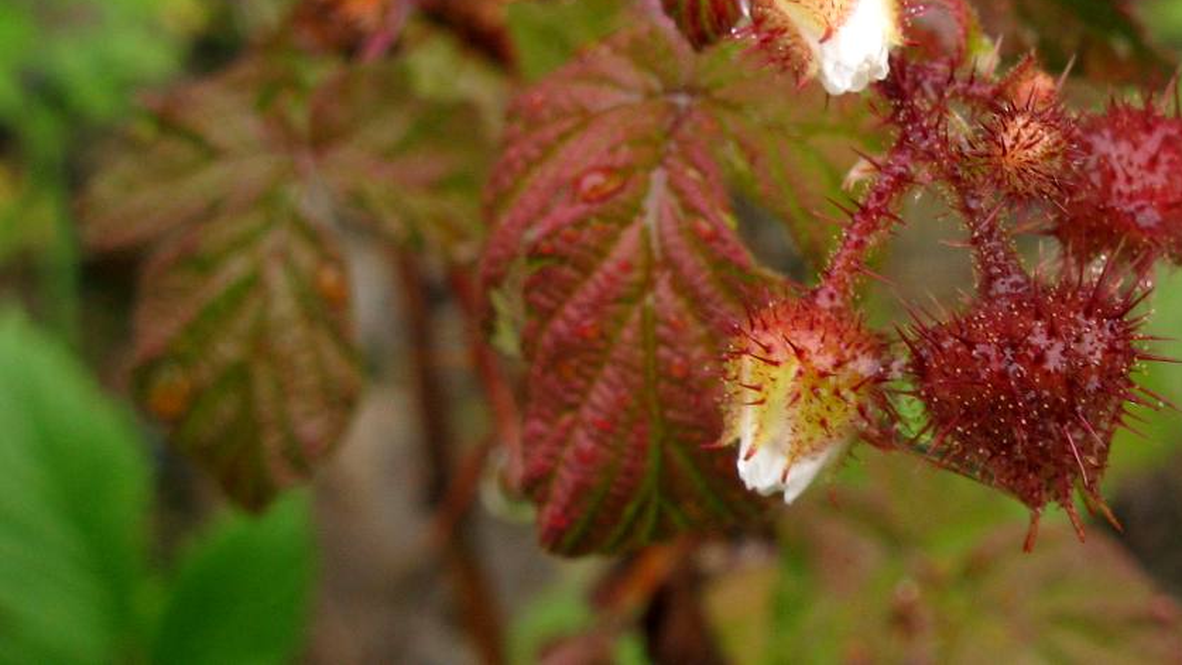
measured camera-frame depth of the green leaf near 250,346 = 151 mm
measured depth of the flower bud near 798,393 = 109 mm
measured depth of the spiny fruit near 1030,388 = 107 mm
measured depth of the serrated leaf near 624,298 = 125 mm
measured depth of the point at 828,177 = 127 mm
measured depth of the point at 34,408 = 214 mm
